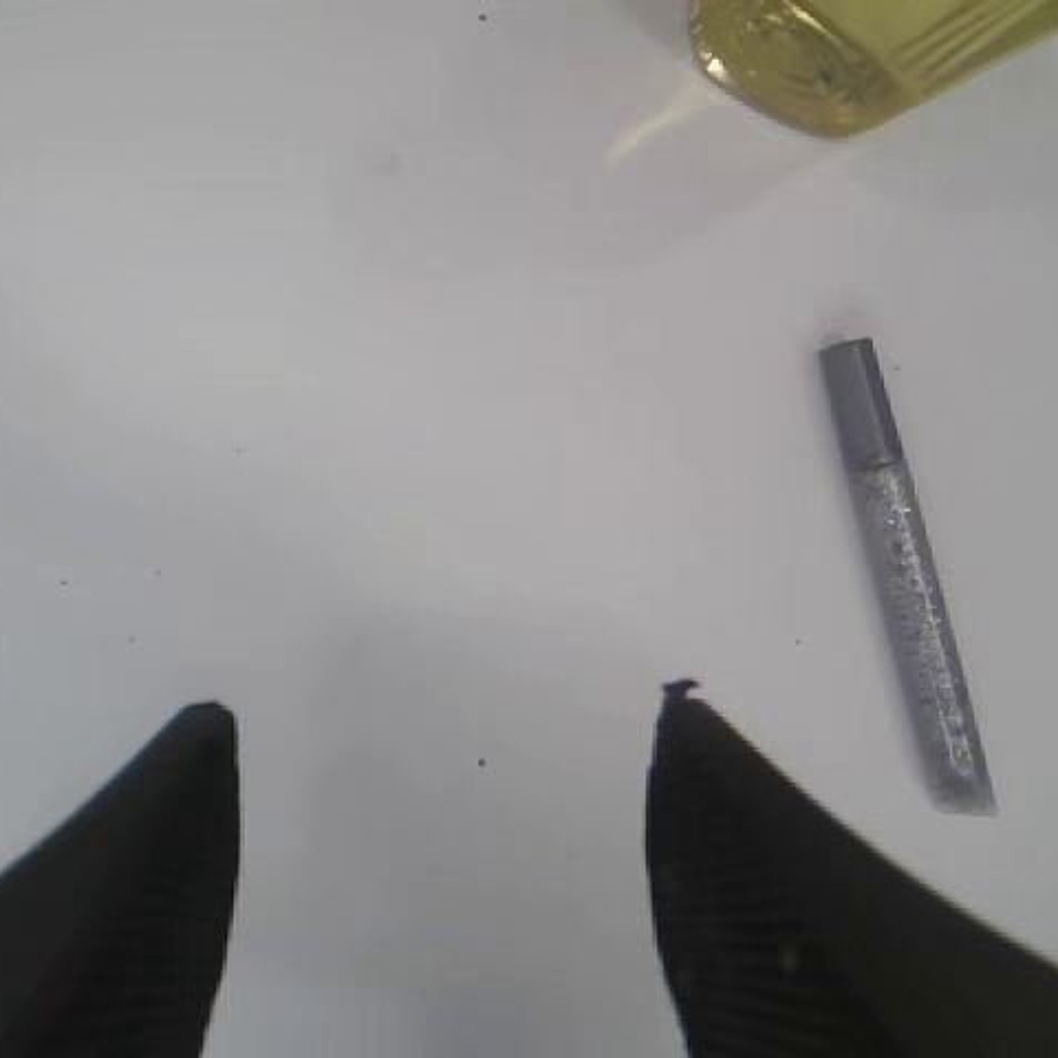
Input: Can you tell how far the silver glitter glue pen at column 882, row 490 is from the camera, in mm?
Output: It's about 276 millimeters away.
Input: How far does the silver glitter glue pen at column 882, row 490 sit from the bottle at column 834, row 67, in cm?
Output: Roughly 10.3 centimeters in a straight line.
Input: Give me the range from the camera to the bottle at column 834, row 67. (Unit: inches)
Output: I'd say 10.1 inches.
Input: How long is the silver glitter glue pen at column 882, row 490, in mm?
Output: 125 millimeters, roughly.
